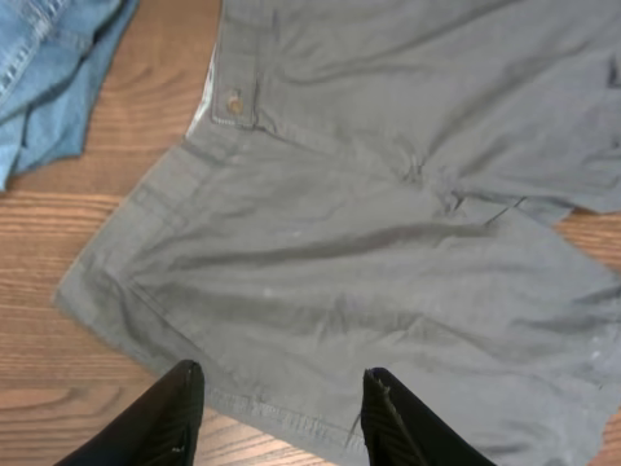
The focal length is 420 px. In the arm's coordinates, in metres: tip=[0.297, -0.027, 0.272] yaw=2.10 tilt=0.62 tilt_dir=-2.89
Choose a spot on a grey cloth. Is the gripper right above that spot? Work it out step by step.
Grey cloth: pixel (329, 245)
Going straight down, the gripper lands at: (222, 313)
Offset right in the picture ≈ 0.097 m
Offset up in the picture ≈ 0.063 m
Picture right, in the arm's axes = (cos(yaw), sin(yaw)) = (cos(2.10), sin(2.10)) = (-0.505, 0.863)
Picture up, in the arm's axes = (-sin(yaw), cos(yaw)) = (-0.863, -0.505)
Move = offset right × picture right + offset up × picture up = 0.097 × (-0.505, 0.863) + 0.063 × (-0.863, -0.505) = (-0.103, 0.052) m
New position = tip + move = (0.297, -0.027) + (-0.103, 0.052) = (0.194, 0.025) m
Length of the move = √((-0.103)² + 0.052²) = 0.115 m
Lined up (within 0.02 m)? 0.115 ≥ 0.02, so no
